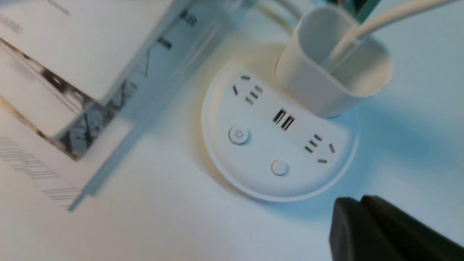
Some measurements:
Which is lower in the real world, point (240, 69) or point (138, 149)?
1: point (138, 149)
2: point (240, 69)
1
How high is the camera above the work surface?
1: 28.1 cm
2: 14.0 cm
1
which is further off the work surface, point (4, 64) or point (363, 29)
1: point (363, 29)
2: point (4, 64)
1
